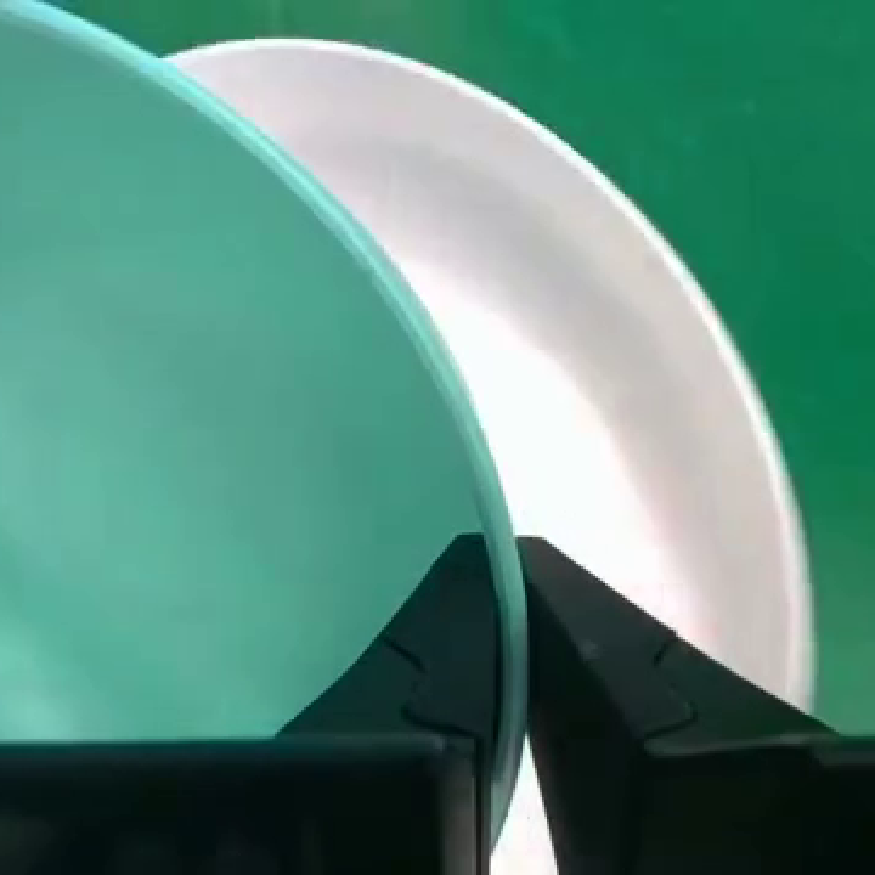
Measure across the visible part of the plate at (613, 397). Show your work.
Real span ≈ 16.9 cm
Edges: (341, 45), (810, 683)
Span in pixels = √((810 − 341)² + (683 − 45)²) = 792 px
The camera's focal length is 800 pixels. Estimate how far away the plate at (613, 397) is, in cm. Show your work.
Distance = focal length × real span / span in pixels = 800 × 16.9 / 792 = 17.1 cm
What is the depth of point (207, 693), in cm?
13.1
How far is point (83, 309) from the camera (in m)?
0.119
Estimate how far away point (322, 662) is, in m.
0.124
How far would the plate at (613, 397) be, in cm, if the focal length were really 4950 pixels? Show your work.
Distance = focal length × real span / span in pixels = 4950 × 16.9 / 792 = 105.6 cm
